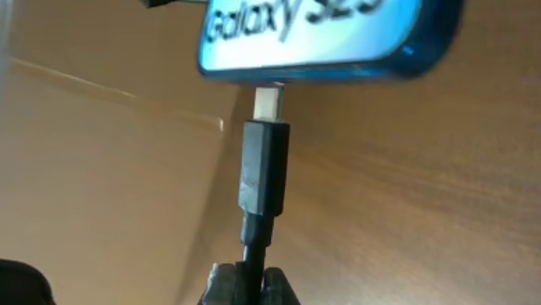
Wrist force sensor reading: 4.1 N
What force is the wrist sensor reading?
The wrist sensor is reading a force of 4.1 N.
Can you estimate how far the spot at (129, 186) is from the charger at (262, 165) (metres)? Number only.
0.786
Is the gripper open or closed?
Closed around the black cable
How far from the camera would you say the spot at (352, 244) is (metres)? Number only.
0.484
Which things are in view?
Black cable with metal tip, blue-rimmed item with lettering, dark gripper tips, brown surface
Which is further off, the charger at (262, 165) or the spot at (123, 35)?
spot at (123, 35)
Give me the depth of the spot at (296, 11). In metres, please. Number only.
0.080
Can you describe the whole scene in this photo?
A black cable with a metal connector tip points up at the edge of a blue-rimmed item with a light face and dark lettering. Dark gripper tips are at the bottom of the view around the cable. Behind them is a brown, wood-like surface, with a plain tan area on the left.
